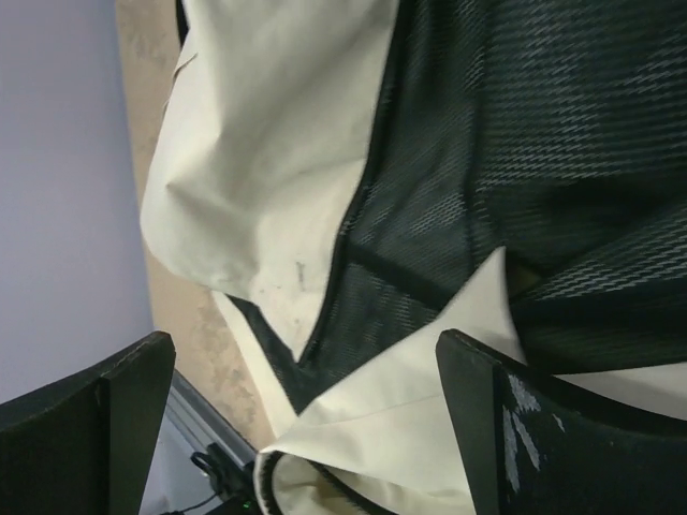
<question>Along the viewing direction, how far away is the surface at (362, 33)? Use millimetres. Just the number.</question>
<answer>186</answer>
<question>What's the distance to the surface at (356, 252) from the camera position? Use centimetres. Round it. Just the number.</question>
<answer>28</answer>
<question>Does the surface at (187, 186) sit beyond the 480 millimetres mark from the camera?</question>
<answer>no</answer>
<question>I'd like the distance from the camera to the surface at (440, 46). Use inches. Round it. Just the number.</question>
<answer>7</answer>
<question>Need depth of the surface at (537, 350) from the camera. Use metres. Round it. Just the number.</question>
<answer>0.15</answer>
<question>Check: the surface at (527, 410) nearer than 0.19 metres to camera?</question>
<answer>yes</answer>
